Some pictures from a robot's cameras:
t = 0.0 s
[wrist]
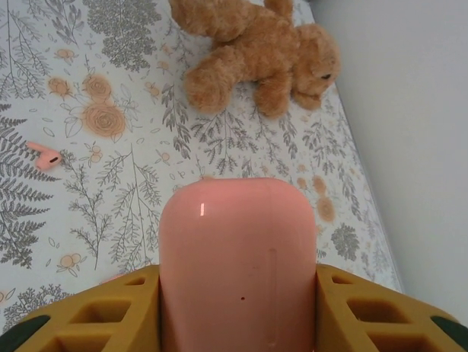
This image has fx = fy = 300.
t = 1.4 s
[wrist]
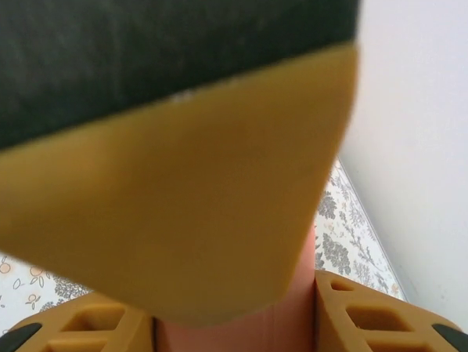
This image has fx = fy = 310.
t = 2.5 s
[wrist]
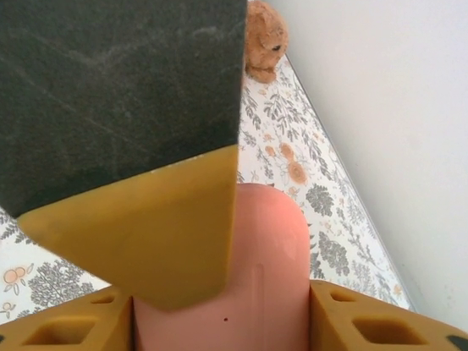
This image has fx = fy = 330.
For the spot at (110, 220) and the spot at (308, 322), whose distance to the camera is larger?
The spot at (308, 322) is farther.
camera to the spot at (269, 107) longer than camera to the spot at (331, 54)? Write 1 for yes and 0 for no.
0
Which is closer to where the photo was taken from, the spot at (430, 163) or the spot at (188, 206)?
The spot at (188, 206), by the look of it.
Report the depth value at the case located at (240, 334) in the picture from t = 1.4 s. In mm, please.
78 mm from the camera.
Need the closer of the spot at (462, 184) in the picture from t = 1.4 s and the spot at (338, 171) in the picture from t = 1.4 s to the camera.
The nearer one is the spot at (462, 184) in the picture from t = 1.4 s.
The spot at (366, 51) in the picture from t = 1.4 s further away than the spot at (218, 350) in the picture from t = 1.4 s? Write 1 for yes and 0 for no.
1
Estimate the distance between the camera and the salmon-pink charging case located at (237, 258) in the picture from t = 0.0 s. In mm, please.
Estimated at 77 mm.
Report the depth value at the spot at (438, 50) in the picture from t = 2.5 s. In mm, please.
That's 550 mm.
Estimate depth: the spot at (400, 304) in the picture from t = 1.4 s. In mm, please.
That's 71 mm.
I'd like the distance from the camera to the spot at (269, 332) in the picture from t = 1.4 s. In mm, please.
The camera is 79 mm from the spot at (269, 332) in the picture from t = 1.4 s.
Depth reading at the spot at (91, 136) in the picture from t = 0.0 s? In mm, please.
It's about 321 mm away.
